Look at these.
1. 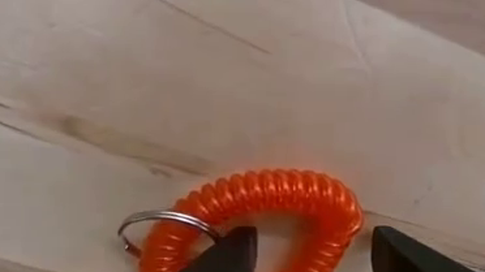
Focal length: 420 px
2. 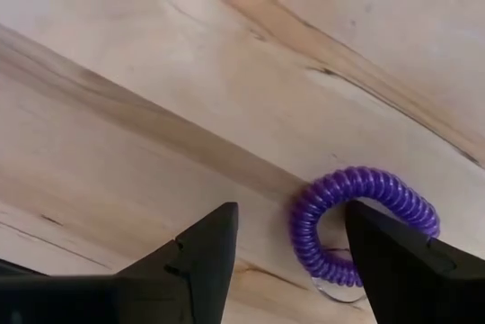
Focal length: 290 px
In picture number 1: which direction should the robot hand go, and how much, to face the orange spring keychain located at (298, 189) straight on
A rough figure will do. left 0.01 meters, up 0.02 meters
